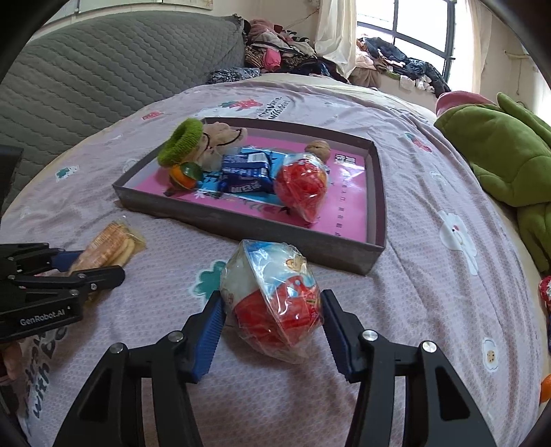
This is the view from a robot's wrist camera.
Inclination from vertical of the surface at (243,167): 87 degrees
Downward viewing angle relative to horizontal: 45 degrees
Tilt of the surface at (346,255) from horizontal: 85 degrees
